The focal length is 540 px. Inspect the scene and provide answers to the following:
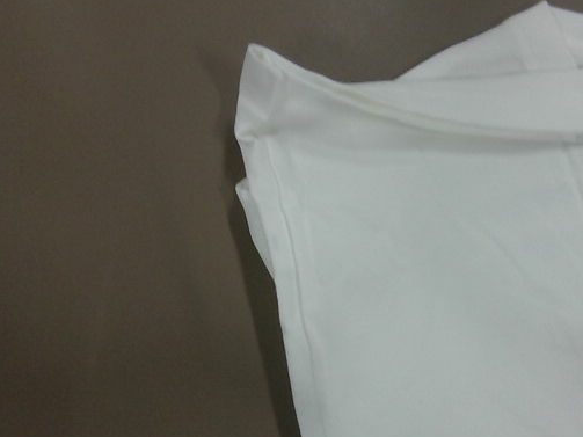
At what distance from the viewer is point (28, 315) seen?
0.742ft

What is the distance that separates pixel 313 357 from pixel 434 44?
169mm

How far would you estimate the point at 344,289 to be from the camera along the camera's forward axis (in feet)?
0.770

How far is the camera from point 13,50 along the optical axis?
0.260 meters

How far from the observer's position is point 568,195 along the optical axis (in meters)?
0.255

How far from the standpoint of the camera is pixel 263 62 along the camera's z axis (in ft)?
0.864

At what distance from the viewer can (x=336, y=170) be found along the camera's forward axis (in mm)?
251

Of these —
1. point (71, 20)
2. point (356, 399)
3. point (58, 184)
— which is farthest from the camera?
point (71, 20)

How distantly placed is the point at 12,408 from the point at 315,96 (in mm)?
187

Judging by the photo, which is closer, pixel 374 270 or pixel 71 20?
pixel 374 270

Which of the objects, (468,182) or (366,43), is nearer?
(468,182)

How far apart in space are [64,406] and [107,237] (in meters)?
0.071

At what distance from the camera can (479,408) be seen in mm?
221

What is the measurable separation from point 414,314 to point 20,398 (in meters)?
0.165

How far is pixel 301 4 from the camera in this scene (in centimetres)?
27.7

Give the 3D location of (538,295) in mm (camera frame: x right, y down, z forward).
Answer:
(112, 35, 239)

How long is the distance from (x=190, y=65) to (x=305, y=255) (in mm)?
108

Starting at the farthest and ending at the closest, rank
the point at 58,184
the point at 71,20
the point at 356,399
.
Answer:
1. the point at 71,20
2. the point at 58,184
3. the point at 356,399

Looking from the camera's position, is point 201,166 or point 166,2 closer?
point 201,166

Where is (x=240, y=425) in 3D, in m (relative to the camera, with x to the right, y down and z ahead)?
(-0.021, 0.085, 0.219)

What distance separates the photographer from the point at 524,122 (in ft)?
0.868

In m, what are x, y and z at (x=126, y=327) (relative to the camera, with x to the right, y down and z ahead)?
(-0.069, 0.046, 0.227)

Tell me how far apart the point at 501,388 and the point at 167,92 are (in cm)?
20.1
